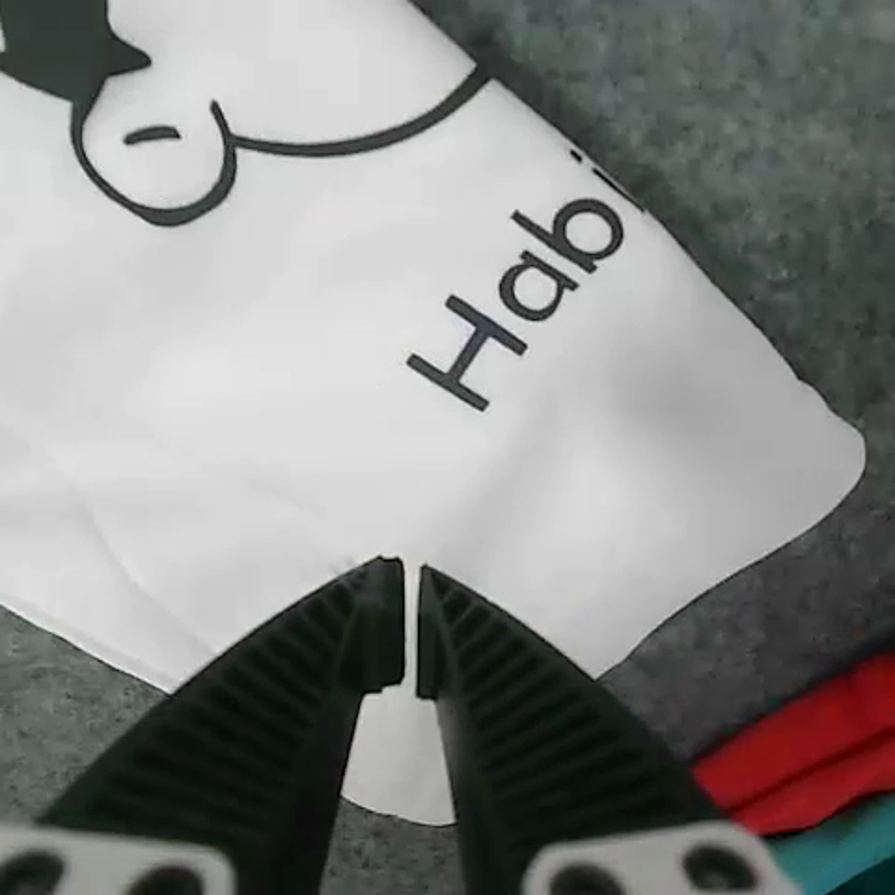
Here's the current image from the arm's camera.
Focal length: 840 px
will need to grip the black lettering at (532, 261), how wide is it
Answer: 1.2 cm
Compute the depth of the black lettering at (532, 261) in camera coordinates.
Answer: 16.1 cm
